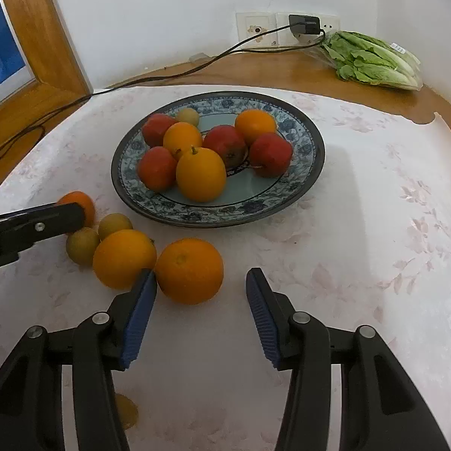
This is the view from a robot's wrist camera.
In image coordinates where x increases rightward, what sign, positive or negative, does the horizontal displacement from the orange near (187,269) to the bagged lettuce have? positive
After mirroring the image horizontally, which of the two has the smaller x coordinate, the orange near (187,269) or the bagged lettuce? the bagged lettuce
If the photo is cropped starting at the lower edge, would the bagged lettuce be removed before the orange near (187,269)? no
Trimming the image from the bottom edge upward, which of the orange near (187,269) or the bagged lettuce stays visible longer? the bagged lettuce
